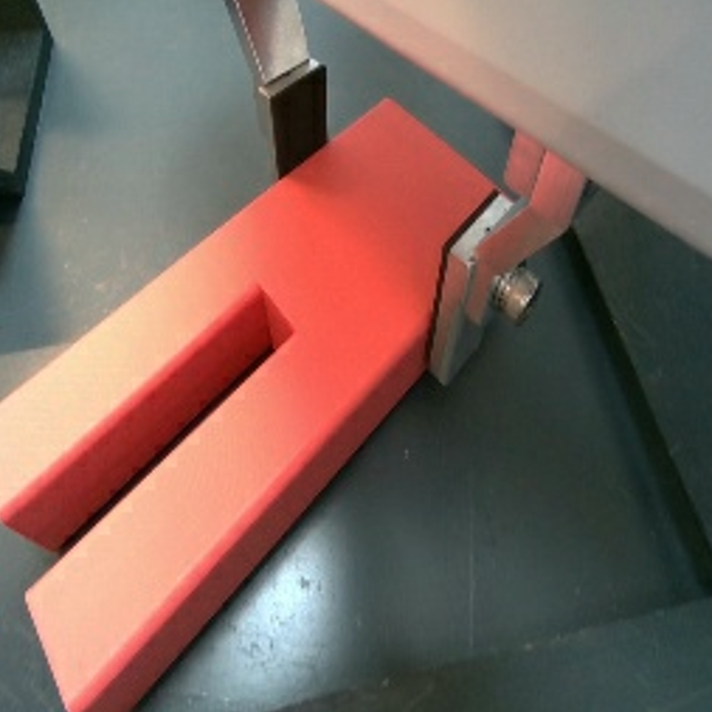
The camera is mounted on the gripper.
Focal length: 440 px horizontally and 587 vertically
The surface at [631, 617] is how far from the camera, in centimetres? 12.0
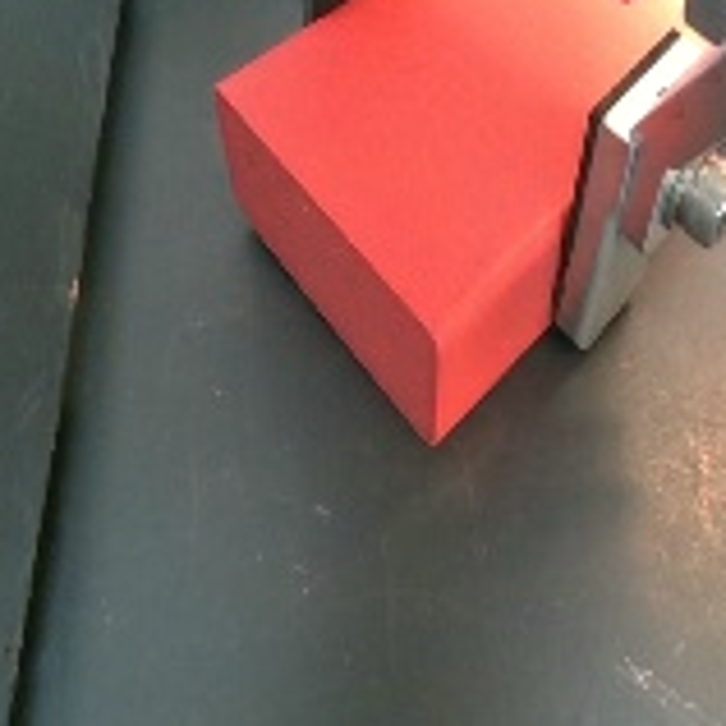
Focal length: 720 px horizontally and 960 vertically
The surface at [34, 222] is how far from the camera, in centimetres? 13.8
